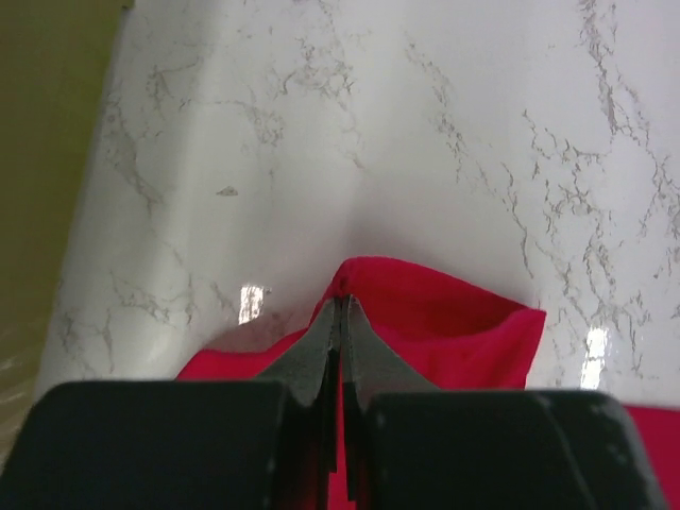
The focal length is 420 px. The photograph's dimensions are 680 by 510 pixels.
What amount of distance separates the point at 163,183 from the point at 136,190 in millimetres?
16

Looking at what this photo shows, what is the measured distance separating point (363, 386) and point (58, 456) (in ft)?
0.17

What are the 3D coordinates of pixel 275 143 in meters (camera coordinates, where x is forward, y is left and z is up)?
(0.238, 0.040, 0.064)

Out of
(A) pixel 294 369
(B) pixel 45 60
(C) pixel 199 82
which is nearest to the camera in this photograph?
(A) pixel 294 369

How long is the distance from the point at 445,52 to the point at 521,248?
0.12 metres

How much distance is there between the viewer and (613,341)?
9.82 inches

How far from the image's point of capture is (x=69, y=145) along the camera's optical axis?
19.3 centimetres

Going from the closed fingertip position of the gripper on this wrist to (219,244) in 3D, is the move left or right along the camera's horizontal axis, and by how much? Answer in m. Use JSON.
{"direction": "left", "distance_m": 0.071}

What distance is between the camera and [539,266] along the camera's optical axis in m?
0.25

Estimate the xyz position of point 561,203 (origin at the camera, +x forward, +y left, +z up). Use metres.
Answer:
(0.245, -0.127, 0.031)

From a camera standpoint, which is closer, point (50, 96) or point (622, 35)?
point (50, 96)

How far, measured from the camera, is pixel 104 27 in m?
0.20

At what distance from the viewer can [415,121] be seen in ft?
0.79

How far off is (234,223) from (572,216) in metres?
0.20

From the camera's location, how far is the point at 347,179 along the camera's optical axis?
0.789 feet

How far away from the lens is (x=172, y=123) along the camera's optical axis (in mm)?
236

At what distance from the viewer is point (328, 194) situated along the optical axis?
0.24 m

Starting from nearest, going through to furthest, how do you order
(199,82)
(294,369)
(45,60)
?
1. (294,369)
2. (45,60)
3. (199,82)

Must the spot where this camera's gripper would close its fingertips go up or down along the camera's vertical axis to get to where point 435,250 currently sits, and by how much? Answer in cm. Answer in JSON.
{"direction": "up", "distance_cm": 2.2}

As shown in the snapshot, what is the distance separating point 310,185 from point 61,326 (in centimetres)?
16.7

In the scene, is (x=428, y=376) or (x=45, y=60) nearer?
(x=45, y=60)

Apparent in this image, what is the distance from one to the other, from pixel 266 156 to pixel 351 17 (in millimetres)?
93

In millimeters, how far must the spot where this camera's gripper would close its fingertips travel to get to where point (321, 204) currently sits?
104

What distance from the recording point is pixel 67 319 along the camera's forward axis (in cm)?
24.0

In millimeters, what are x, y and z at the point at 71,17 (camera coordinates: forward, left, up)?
(176, 117, 102)

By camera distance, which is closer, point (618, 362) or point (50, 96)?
point (50, 96)

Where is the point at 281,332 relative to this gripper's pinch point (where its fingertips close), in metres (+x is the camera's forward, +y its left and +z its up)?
(0.094, 0.036, -0.026)
